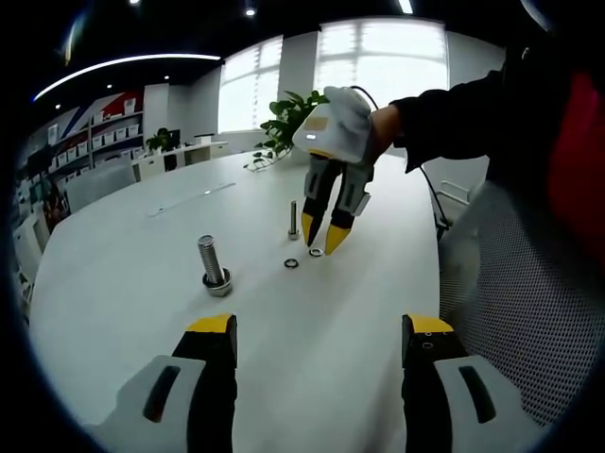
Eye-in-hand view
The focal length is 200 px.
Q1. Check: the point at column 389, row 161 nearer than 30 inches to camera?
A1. no

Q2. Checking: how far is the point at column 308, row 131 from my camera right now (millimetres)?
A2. Estimated at 177 millimetres.

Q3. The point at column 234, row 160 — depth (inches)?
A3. Approximately 39.3 inches.

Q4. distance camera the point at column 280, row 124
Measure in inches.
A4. The depth is 30.5 inches.

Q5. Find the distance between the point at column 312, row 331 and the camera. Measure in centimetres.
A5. Somewhere near 17.1 centimetres.

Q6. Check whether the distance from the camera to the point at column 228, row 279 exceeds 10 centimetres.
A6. yes

